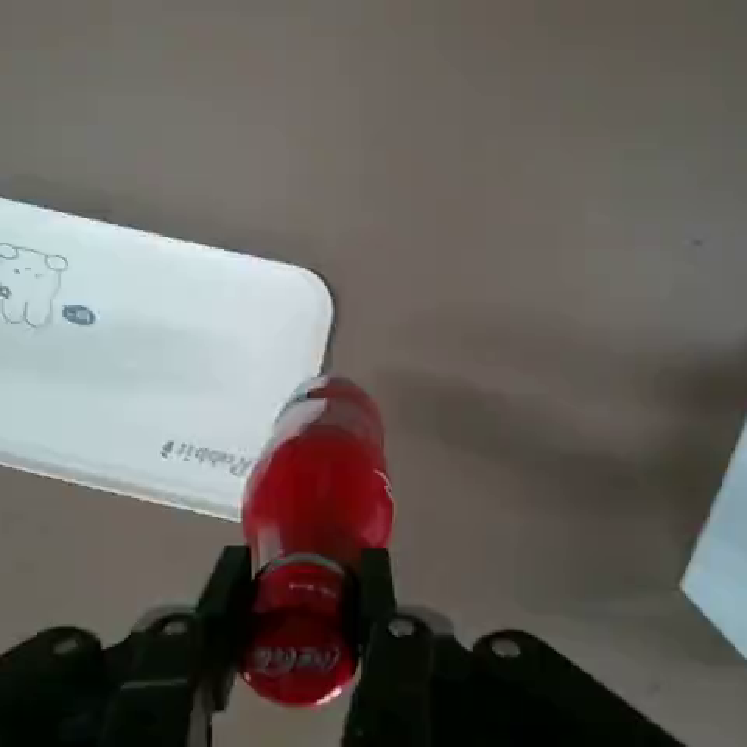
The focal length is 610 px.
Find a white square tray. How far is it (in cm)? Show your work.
Position in the image: (126, 361)
Opposite edges: (93, 485), (151, 234)
Size in the image = sqrt((151 - 93)^2 + (485 - 234)^2) = 258 px
Physical size: about 22.3 cm
Distance = focal length * physical size / size in the image = 610 * 22.3 / 258 = 52.7 cm
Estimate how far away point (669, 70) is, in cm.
43.2
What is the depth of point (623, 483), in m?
0.50
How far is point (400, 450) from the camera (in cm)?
50.6
